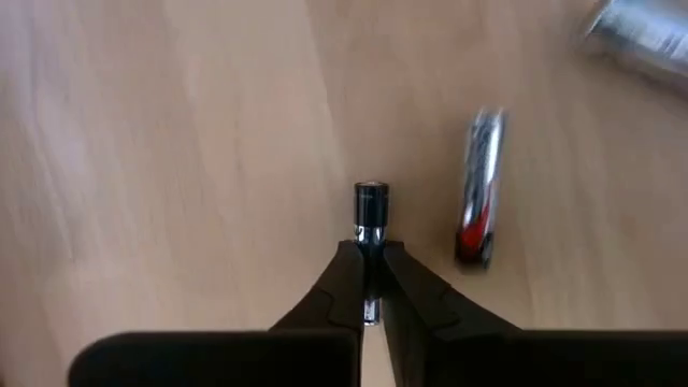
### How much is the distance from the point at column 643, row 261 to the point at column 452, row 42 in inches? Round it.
3 in

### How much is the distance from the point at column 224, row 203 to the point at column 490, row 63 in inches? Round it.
4 in

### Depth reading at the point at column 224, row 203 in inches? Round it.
5 in

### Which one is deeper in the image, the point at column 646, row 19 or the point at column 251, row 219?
The point at column 251, row 219

